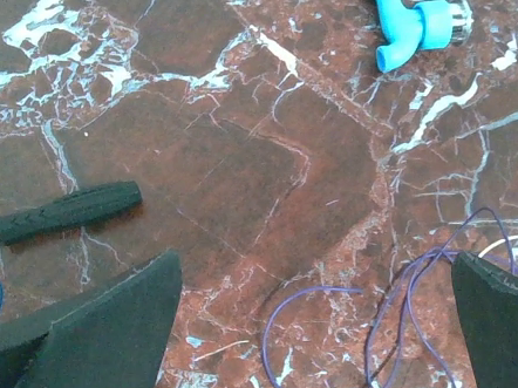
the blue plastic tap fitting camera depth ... 35.6 centimeters
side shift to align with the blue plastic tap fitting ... right: 9.8 centimeters
